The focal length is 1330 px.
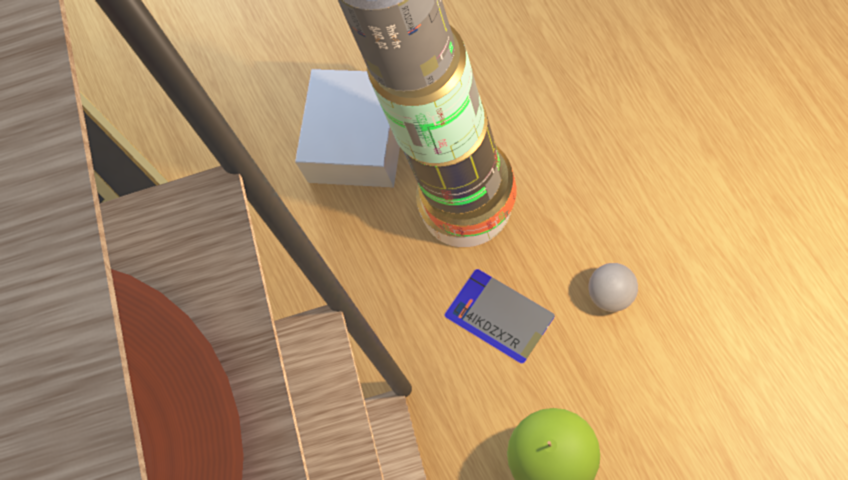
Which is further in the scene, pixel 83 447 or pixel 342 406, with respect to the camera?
pixel 342 406

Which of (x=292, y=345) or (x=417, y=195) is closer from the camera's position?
(x=292, y=345)

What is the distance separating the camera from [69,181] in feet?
1.486

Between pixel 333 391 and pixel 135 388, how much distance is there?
0.858 feet

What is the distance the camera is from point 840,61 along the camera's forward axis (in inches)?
48.03

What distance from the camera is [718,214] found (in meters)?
1.188

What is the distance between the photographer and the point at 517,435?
1.087 meters

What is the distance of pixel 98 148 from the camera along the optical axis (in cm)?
117.9

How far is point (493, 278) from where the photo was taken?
1.201m

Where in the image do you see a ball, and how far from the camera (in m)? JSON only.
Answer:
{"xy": [613, 287], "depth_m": 1.136}

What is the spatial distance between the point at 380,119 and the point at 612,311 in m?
0.276

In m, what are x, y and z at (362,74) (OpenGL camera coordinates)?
(-0.058, 0.155, -1.244)

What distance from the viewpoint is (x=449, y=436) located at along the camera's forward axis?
3.797 ft

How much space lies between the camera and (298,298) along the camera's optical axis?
1.228m

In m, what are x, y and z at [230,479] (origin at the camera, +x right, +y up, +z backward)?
(-0.094, -0.116, -0.647)

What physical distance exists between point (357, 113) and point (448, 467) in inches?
13.17

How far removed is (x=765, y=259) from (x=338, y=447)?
1.498 ft
